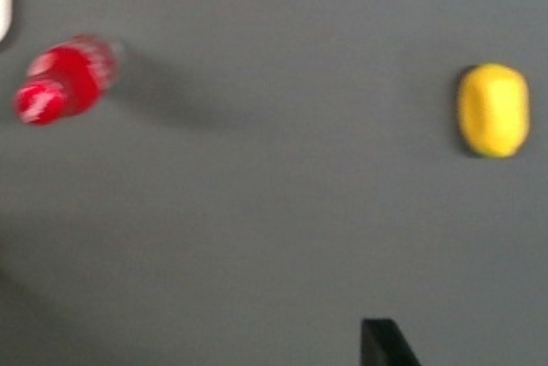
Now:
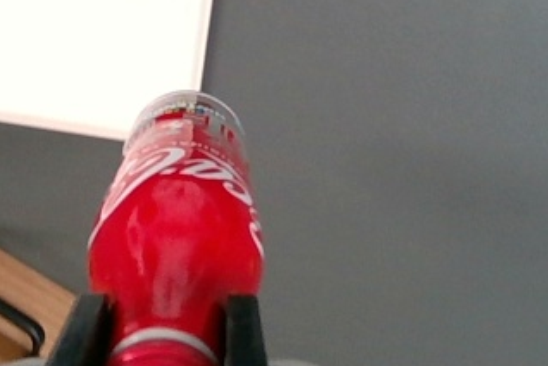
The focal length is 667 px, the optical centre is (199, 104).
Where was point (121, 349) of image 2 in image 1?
moved
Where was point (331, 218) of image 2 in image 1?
[162, 120]
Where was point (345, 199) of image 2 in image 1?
[174, 99]
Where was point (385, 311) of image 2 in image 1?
[226, 214]
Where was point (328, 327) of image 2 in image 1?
[170, 235]
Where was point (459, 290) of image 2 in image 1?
[298, 187]
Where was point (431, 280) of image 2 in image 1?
[270, 178]
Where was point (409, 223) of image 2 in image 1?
[241, 120]
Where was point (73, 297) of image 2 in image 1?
out of view
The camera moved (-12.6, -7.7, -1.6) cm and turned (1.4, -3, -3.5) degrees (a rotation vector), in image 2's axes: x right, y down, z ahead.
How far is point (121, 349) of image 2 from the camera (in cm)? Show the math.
In image 1: it moved, so can't triangulate
Depth by eye ≈ 13.2 cm
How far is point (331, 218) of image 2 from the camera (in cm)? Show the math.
In image 1: (162, 120)
Lens distortion: small
Corrected for the turn = (162, 120) rotated by (-1.4, 3, 3.5) degrees = (196, 135)
Shift in x = 196 - 331 = -135 px
Pixels from centre = 196 - 199 = -3 px
Depth = (focal length * move right - pixels from centre * move ahead) / shift = (667 * (-12.6) - (-3) * (-1.6)) / (-135) = (-8404.2 - 4.8) / (-135) = -8409 / (-135) = 62.3 cm
